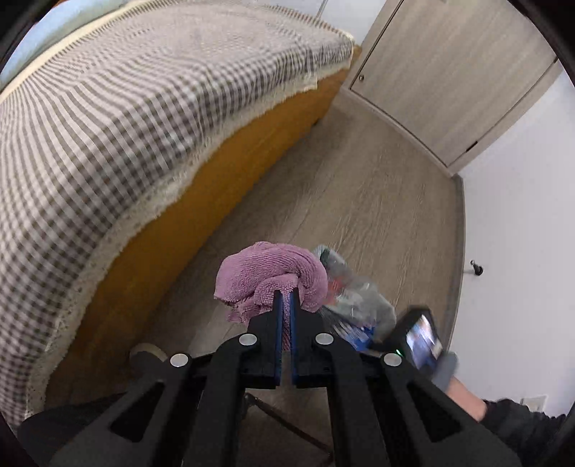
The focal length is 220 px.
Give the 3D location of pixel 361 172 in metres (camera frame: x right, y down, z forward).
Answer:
(0.312, -0.279, 0.833)

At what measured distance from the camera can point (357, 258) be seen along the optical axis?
679mm

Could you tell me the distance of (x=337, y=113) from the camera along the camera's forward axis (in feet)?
3.187

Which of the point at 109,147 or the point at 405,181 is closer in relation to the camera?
the point at 109,147

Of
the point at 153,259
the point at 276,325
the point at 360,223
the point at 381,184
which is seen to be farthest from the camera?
the point at 381,184

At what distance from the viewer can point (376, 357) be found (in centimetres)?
7.0

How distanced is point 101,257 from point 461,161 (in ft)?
5.231

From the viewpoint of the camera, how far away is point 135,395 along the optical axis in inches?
1.71

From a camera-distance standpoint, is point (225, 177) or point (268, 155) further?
point (268, 155)

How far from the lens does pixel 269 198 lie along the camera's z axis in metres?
0.673

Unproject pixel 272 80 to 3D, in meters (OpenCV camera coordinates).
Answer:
(-0.018, -0.239, 0.265)

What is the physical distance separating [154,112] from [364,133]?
1.042m

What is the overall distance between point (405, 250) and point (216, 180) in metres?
0.710

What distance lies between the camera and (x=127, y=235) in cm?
19.1

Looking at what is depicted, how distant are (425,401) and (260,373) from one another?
0.056 meters

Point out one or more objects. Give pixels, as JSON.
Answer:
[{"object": "pale door", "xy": [449, 72]}, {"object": "bag", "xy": [359, 298]}]

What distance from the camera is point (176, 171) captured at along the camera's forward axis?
0.684ft

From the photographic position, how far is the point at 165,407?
0.138 ft
